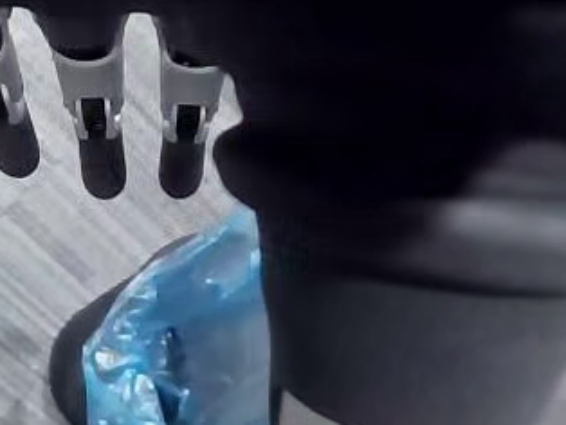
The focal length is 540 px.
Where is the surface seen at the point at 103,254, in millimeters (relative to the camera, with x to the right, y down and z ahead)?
(-209, 48, 611)

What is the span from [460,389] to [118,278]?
0.587 m

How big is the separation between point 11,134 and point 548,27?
13.7 cm

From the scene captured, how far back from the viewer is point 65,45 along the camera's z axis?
0.394 ft

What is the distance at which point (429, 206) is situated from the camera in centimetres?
6.0

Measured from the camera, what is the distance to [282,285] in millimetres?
76

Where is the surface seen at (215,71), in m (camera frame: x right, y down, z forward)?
(-0.018, -0.036, 0.141)

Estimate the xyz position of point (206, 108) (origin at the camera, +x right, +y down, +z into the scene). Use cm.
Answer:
(-2.2, -2.9, 15.4)

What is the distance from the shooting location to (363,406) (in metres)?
0.074

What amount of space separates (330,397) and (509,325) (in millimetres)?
25

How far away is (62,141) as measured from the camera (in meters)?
0.611

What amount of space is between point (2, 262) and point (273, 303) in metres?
0.551

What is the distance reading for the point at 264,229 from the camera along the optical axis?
0.074 m

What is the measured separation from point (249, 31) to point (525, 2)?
0.086 ft

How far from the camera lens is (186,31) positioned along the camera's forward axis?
72 mm

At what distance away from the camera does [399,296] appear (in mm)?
65

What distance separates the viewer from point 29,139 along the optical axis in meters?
0.156

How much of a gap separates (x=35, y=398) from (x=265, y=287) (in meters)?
0.551
